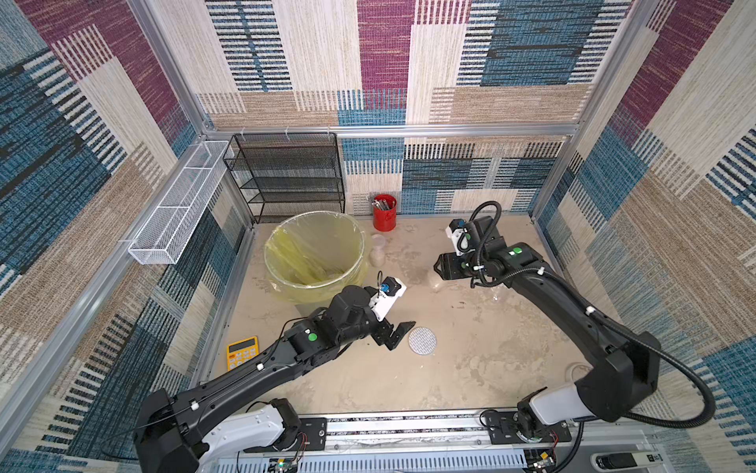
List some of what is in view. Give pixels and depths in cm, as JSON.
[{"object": "patterned white jar lid", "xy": [422, 340], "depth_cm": 89.3}, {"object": "red cup with utensils", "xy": [384, 205], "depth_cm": 105.8}, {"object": "small plastic jar with rice", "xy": [377, 255], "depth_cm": 104.1}]
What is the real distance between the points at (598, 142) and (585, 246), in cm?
32.3
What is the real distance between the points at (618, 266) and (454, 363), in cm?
53.7
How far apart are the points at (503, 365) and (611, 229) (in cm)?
50.2
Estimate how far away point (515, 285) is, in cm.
55.8
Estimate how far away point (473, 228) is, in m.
0.64
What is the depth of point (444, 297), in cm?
100.5
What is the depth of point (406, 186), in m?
1.16
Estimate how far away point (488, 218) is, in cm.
62.5
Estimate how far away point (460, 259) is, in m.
0.72
